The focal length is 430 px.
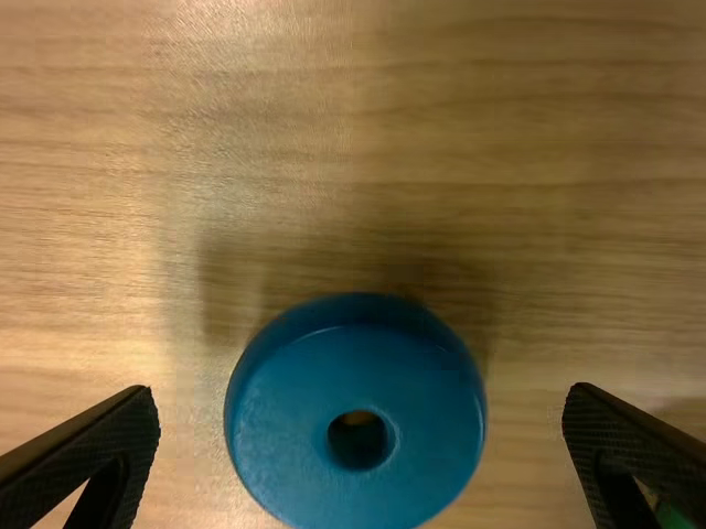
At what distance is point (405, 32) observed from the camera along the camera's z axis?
3.86 inches

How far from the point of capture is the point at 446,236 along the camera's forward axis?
112 millimetres

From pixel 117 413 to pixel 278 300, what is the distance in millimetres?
49

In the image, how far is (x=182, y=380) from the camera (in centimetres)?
11.9

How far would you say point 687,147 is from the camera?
0.11m

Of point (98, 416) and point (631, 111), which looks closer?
point (98, 416)

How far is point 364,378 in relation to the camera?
0.10 metres

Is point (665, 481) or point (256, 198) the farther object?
point (256, 198)

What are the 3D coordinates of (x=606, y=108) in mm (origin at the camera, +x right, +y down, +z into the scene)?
(61, -38, 104)

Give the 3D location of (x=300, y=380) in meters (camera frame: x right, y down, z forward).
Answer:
(-0.013, 0.027, 0.100)

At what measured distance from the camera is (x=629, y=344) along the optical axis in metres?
0.12

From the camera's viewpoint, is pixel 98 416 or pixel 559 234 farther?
pixel 559 234

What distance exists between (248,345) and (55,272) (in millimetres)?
54

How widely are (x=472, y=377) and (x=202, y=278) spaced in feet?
0.24

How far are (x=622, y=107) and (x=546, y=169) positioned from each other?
0.075 feet

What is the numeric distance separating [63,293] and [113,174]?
3.5 centimetres

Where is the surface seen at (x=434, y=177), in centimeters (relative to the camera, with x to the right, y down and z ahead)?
(1.9, -2.1, 10.7)

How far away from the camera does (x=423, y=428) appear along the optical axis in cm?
10.4

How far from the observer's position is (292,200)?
107mm

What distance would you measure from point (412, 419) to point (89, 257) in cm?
9.0

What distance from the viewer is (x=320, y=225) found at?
10.9 centimetres
